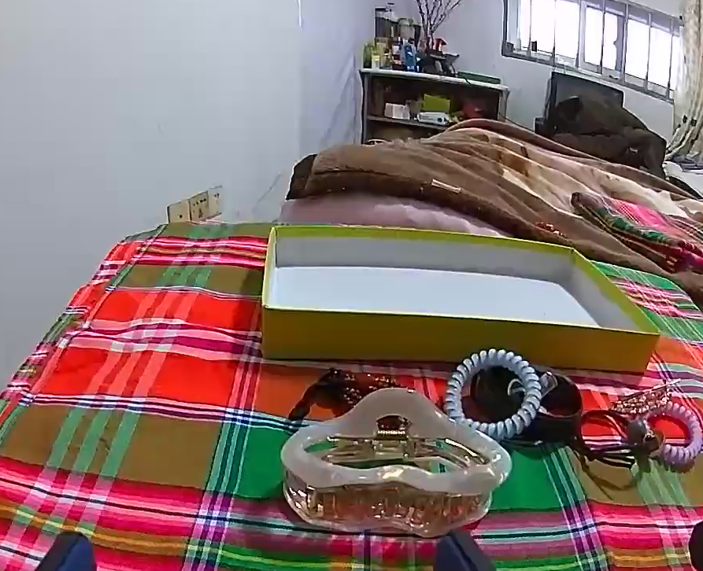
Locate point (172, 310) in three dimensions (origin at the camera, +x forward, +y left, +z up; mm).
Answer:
(318, 123, -15)

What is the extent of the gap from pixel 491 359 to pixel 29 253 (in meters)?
0.94

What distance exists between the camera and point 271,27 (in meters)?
1.54

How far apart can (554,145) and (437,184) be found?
4.574 ft

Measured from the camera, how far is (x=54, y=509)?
0.16 metres

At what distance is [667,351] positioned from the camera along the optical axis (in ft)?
1.13

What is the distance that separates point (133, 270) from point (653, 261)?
0.75 meters

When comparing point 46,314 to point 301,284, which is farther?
point 46,314

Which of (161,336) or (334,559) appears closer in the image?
(334,559)

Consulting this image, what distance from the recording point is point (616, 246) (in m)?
0.70

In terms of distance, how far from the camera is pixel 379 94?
248.3cm

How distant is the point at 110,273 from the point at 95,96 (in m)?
0.78

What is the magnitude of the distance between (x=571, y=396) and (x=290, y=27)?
178.3 cm

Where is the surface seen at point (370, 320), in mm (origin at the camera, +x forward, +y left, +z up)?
(271, -11, -19)

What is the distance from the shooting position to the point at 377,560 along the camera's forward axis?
6.56 inches

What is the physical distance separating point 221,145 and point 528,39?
2.02 meters

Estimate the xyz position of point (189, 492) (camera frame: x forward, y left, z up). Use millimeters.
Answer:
(184, 68, -87)

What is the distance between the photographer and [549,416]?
230 millimetres

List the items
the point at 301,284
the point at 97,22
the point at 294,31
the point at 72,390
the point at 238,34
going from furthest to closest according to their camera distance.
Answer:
the point at 294,31 → the point at 238,34 → the point at 97,22 → the point at 301,284 → the point at 72,390

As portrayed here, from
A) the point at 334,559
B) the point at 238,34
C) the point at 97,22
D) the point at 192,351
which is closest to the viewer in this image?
the point at 334,559

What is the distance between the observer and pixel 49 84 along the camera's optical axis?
0.80 metres

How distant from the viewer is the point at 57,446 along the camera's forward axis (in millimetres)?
196

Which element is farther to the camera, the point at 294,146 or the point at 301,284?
the point at 294,146
